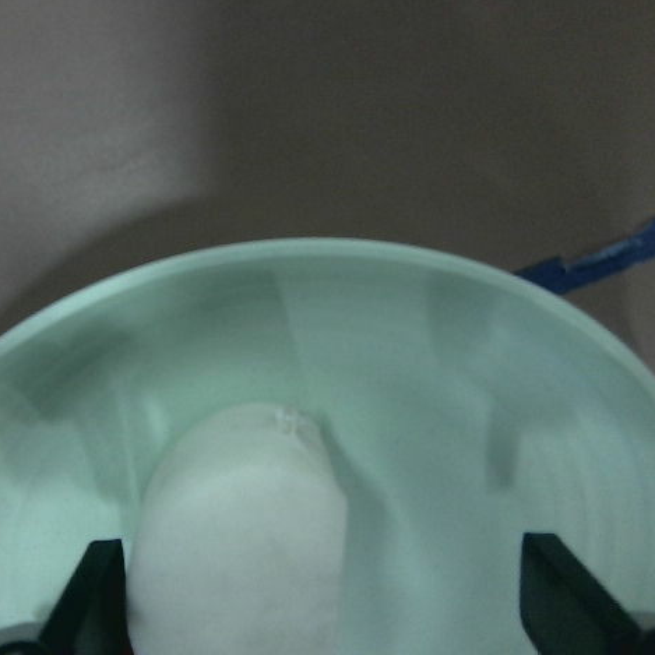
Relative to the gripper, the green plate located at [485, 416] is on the right.
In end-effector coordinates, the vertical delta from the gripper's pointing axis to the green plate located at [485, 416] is 3 cm up.
